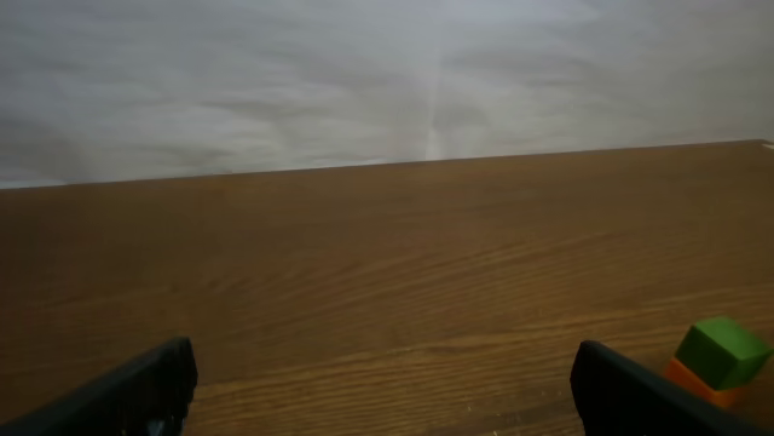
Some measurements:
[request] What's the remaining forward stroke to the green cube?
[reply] 9.6 cm
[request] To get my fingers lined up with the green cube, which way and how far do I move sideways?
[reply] Right: 18.0 cm
